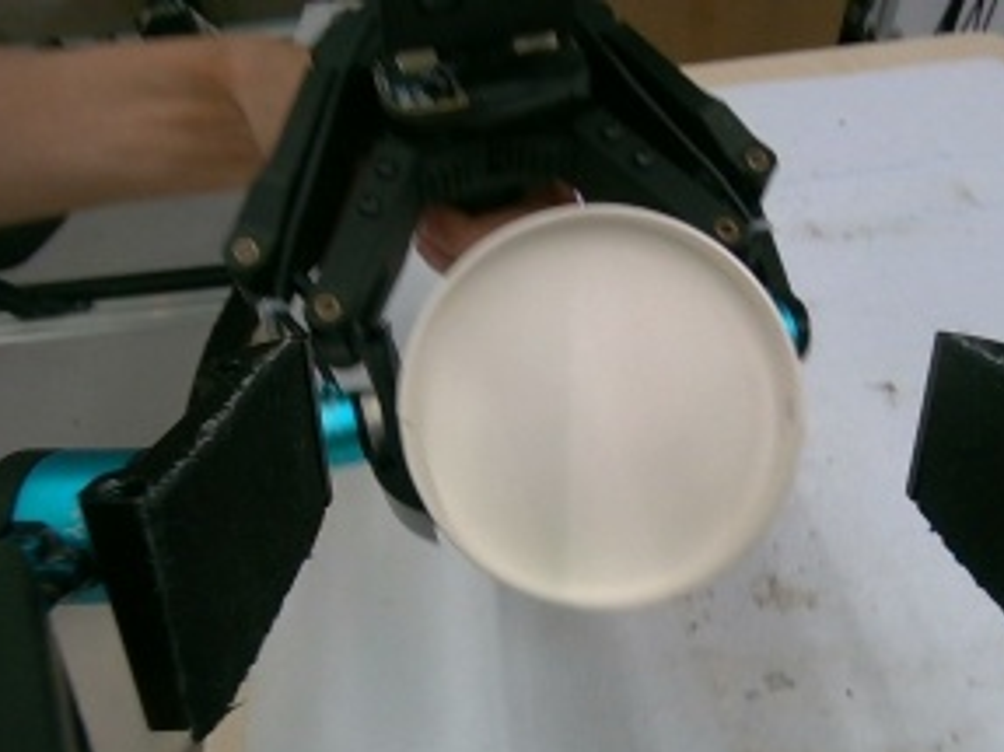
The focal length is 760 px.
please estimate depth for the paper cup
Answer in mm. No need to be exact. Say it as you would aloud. One hundred four millimetres.
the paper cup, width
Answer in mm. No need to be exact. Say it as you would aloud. Fifty-five millimetres.
